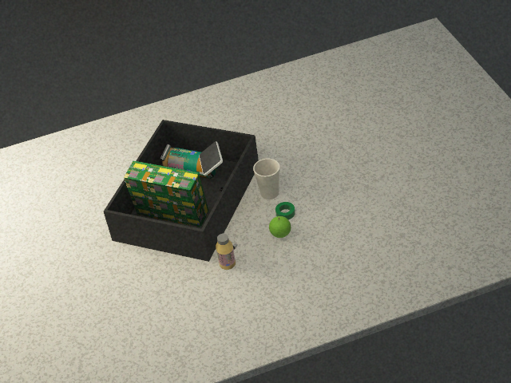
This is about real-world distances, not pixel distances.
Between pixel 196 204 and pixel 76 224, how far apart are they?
38.4cm

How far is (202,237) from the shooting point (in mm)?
2604

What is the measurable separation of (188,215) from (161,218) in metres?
0.103

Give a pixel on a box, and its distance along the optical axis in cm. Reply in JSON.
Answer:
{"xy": [167, 193], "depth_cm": 268.5}

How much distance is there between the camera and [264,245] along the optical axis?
2.692 m

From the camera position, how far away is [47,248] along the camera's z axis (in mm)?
2768

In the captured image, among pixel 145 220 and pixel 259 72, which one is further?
pixel 259 72

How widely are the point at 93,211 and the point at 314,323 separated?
78.1cm

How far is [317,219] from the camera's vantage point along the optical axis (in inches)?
107.91

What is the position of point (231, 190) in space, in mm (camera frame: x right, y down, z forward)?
(-66, -3, 2741)

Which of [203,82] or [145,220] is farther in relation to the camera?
[203,82]

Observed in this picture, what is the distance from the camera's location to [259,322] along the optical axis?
8.204 ft

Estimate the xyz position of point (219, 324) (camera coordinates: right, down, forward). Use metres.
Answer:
(-0.092, 0.343, 2.510)

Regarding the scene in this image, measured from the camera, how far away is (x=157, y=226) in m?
2.639

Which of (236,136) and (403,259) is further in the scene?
(236,136)

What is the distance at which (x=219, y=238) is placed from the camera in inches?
101.71

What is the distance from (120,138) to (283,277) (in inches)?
31.55

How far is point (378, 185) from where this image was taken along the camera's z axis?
2.814 meters
